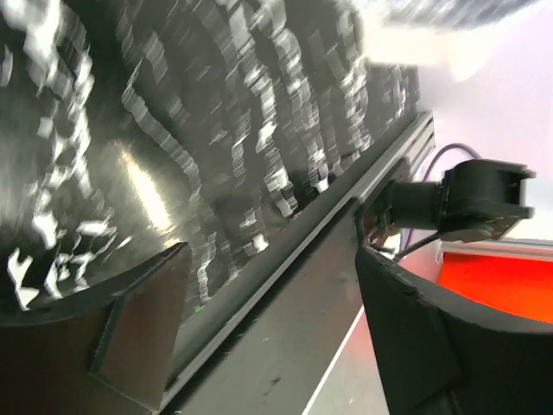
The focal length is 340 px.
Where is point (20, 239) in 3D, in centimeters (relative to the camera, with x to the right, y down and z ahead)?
(-10.4, 1.2, 13.4)

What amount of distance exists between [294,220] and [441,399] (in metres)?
0.221

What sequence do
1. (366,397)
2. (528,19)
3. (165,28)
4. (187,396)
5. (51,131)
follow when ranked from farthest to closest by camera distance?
(528,19), (366,397), (187,396), (165,28), (51,131)

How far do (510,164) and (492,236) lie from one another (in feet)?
0.267

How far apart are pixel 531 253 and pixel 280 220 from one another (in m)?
0.635

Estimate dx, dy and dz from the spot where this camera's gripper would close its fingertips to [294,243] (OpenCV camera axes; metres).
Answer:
(0.016, 0.009, 0.145)

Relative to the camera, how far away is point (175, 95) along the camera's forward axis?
0.623 ft

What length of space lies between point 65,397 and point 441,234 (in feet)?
1.315

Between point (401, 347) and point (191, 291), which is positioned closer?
point (401, 347)

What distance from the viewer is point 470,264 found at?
0.748 meters

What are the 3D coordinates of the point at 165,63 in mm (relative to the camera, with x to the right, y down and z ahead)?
(-62, -81, 184)

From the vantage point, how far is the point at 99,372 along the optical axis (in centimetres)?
7.3

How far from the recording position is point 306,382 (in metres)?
0.307

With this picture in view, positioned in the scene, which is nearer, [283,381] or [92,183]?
[92,183]

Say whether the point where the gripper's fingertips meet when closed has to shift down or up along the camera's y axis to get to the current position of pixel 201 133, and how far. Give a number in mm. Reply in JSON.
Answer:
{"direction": "up", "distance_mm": 66}

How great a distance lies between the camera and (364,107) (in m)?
0.397

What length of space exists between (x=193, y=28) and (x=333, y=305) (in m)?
0.273

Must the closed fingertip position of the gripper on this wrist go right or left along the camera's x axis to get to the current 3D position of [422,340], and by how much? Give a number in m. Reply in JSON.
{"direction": "right", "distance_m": 0.038}

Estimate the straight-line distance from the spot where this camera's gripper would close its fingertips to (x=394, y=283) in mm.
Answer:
59

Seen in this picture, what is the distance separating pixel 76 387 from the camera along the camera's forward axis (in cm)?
6.7

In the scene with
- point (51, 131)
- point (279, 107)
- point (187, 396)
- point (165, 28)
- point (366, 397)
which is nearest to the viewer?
point (51, 131)

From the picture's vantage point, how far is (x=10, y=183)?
0.430 feet

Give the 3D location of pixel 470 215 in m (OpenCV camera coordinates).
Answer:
(0.209, 0.006, 0.363)

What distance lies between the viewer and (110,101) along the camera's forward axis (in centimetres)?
16.1

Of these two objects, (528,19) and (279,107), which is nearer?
(279,107)

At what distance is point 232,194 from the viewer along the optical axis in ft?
0.753

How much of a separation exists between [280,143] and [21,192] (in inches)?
7.00
